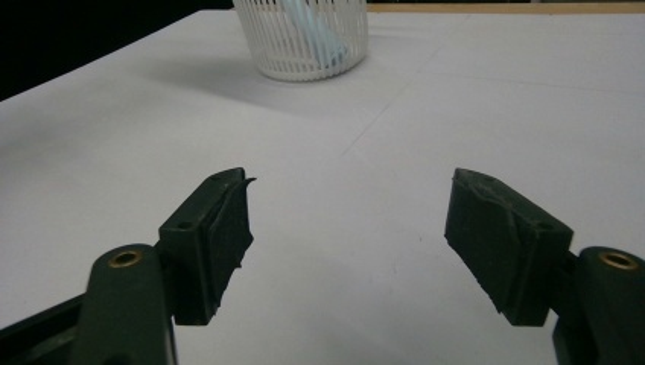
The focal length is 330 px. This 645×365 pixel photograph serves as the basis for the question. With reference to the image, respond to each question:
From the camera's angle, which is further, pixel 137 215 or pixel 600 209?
pixel 137 215

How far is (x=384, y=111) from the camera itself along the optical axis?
261 mm

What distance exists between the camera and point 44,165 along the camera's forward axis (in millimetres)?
300

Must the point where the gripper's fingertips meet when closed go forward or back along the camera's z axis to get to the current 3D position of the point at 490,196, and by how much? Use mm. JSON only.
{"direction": "back", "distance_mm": 30}

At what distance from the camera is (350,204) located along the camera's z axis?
19.6 cm

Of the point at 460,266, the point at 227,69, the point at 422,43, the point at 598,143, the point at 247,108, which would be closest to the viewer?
the point at 460,266

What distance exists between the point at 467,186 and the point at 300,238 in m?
0.112

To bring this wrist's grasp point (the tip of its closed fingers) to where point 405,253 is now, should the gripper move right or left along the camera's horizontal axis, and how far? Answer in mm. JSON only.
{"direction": "right", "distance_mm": 33}

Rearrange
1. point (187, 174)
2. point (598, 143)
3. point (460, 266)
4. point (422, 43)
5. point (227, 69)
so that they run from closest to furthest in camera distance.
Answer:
1. point (460, 266)
2. point (598, 143)
3. point (187, 174)
4. point (422, 43)
5. point (227, 69)

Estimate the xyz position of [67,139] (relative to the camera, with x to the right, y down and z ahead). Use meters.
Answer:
(-0.255, -0.043, 0.329)

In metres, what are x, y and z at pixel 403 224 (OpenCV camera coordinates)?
(0.044, 0.023, 0.178)

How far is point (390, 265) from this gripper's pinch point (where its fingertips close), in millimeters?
65

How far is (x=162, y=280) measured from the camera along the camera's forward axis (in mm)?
61

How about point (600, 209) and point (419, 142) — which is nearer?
point (600, 209)

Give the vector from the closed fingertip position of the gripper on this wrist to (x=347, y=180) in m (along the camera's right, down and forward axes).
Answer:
(0.008, -0.008, 0.099)

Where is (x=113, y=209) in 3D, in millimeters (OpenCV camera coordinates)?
(-148, 19, 234)

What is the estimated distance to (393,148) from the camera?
227 mm

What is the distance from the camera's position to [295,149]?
0.806ft

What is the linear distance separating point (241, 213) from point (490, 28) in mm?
361

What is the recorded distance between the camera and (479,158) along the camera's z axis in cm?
20.4

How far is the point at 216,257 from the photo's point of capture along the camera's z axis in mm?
75

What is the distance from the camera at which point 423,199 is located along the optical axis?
18.8cm

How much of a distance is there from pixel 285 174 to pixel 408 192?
0.083 metres

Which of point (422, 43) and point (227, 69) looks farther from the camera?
point (227, 69)

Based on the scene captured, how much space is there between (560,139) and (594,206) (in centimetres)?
5.5

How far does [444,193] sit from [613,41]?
23.1 centimetres

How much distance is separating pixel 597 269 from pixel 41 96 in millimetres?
574
